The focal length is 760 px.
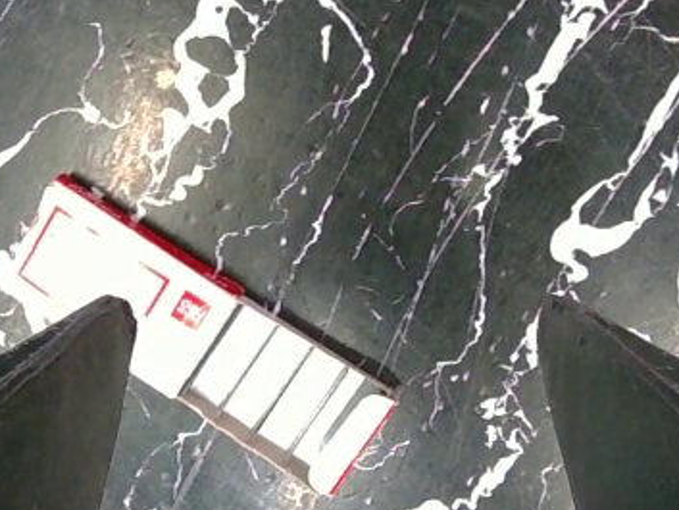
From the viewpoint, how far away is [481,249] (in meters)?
0.23

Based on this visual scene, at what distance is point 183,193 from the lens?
0.24 m

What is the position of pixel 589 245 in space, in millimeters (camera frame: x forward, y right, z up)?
(231, 77, 3)

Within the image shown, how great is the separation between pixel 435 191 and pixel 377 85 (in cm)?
3.7

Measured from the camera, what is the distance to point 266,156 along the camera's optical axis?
0.23 m

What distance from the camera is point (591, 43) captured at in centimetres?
22.2

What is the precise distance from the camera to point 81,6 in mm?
232

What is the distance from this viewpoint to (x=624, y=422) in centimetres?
10.6

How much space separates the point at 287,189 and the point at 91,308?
108 millimetres

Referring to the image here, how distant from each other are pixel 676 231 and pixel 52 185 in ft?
0.63

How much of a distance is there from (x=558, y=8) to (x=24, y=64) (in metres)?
0.17

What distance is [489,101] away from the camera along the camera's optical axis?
227mm

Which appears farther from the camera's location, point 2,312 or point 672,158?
point 2,312

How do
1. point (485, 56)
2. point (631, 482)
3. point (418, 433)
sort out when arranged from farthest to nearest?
1. point (418, 433)
2. point (485, 56)
3. point (631, 482)

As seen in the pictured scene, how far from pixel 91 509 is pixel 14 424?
0.123 ft

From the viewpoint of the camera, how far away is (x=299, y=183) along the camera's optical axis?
23.6 cm

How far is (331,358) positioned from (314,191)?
0.05 meters

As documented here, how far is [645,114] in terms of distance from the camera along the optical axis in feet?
0.73

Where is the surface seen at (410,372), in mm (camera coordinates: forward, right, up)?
(242, 23, -37)

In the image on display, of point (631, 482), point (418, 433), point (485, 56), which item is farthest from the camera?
point (418, 433)

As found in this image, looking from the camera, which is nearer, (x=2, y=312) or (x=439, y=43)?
(x=439, y=43)

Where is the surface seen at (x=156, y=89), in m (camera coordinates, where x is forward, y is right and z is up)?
(0.235, -0.057, 0.052)
